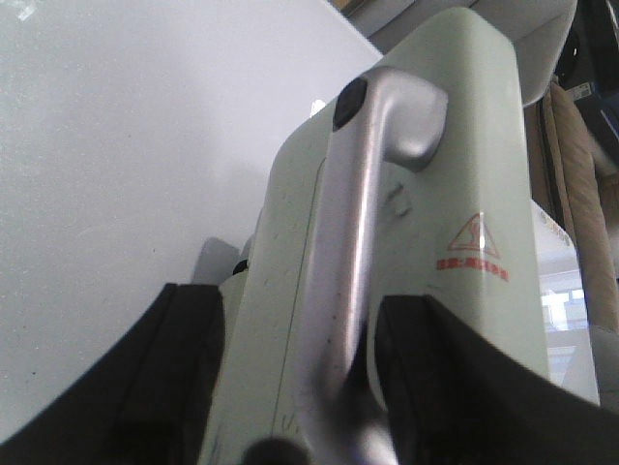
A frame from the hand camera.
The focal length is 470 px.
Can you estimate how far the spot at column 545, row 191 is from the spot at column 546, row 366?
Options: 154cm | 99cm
154cm
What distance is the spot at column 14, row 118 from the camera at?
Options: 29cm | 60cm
29cm
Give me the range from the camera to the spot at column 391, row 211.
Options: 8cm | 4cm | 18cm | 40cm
18cm
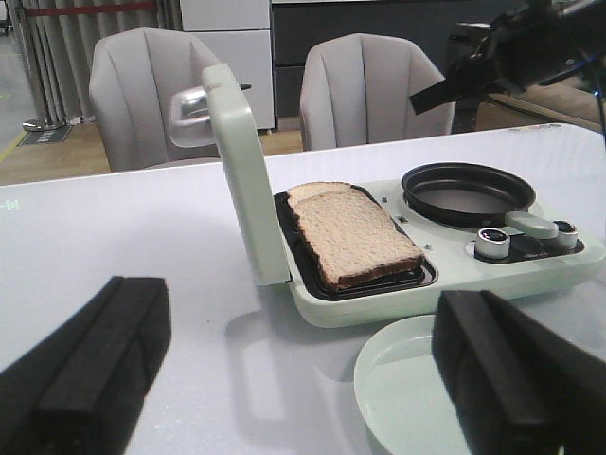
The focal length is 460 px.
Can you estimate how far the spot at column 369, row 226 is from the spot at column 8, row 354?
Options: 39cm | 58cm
39cm
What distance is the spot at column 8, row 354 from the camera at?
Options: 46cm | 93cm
46cm
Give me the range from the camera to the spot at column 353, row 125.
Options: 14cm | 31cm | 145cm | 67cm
145cm
